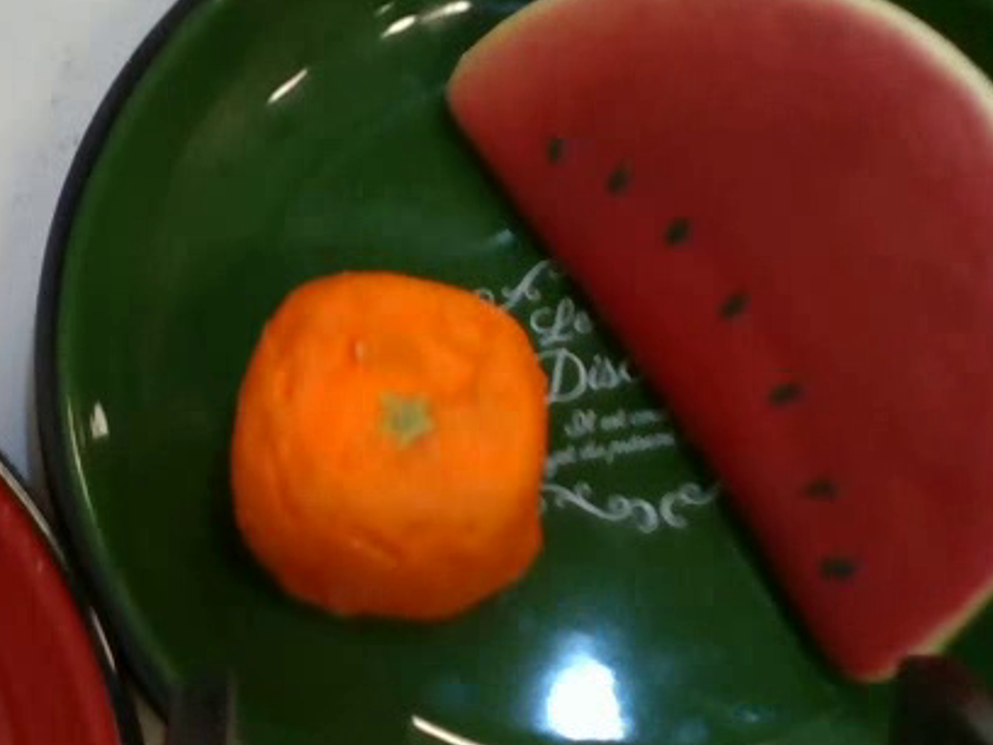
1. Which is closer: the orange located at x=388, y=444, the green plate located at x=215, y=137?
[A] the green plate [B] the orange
B
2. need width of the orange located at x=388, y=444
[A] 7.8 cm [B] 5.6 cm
B
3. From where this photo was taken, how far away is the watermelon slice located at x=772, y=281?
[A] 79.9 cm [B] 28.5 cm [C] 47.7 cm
B
